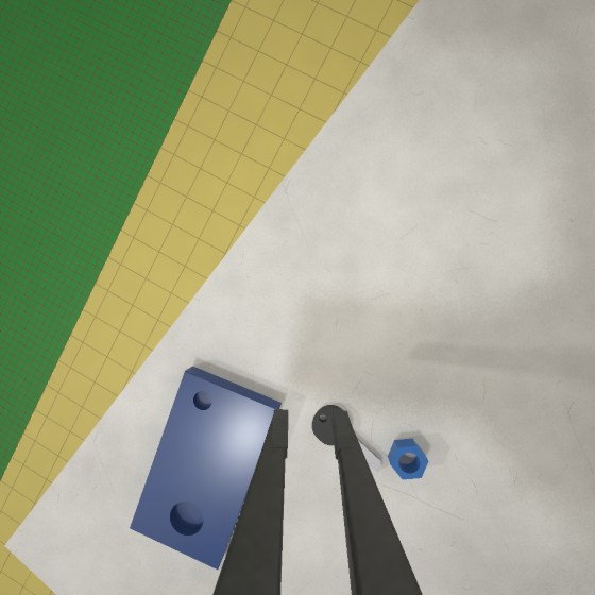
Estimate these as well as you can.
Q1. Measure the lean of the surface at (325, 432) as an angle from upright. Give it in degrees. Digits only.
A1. 90

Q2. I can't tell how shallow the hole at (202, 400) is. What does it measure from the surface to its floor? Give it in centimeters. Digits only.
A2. 0.4

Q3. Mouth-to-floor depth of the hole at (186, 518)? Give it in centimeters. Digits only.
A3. 0.6

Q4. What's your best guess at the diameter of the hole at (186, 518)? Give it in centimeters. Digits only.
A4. 1.9

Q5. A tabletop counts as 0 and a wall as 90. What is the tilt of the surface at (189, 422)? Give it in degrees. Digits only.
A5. 0

